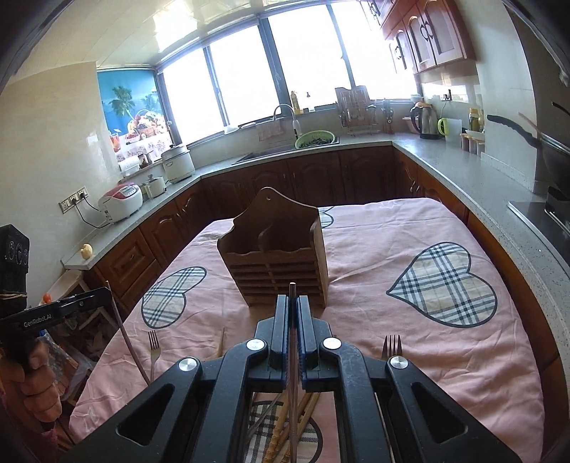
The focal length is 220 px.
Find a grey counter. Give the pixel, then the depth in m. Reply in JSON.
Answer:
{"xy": [463, 171], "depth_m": 0.559}

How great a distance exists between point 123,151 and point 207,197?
3.306 ft

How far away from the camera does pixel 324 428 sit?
7.16 inches

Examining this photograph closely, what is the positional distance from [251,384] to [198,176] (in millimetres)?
1772

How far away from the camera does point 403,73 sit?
1166 mm

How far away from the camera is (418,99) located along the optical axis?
1.387 meters

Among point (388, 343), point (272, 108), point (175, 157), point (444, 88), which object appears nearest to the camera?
point (388, 343)

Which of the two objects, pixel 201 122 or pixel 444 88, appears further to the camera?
pixel 201 122

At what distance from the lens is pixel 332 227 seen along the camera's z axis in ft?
1.789

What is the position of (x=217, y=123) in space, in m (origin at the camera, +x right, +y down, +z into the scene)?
(-0.779, -1.308, 2.029)

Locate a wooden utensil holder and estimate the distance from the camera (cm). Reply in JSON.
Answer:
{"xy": [275, 264], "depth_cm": 31.6}

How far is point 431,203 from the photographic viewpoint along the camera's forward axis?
1.709ft

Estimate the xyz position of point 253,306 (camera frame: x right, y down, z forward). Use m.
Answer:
(-0.064, 0.112, 0.382)

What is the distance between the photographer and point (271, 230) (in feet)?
1.065

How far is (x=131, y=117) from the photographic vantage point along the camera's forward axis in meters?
1.480

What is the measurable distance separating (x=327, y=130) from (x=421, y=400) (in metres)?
1.956

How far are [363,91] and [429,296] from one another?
176.2 centimetres

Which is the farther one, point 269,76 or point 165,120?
point 165,120

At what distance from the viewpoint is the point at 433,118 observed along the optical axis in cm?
103.6
